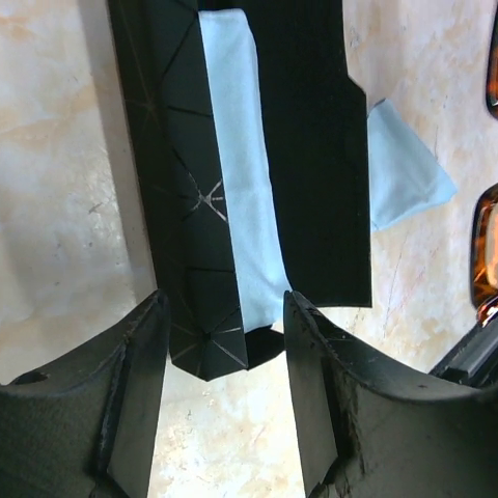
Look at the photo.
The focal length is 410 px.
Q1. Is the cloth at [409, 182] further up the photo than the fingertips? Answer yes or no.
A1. Yes.

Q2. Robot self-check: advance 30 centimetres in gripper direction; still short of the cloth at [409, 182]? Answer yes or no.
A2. no

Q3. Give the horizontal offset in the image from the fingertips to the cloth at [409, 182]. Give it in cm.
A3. Close to 11.8 centimetres to the right.

